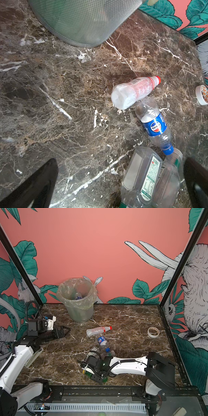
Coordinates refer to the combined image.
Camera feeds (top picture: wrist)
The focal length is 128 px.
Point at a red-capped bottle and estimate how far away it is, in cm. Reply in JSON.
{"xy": [134, 91], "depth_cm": 30.2}
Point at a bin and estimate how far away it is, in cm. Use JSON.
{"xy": [83, 10], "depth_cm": 21.9}
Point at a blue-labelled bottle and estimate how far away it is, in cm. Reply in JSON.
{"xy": [156, 125], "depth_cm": 33.1}
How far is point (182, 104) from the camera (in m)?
0.528
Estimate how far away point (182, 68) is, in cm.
60.5
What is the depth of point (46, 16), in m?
0.254
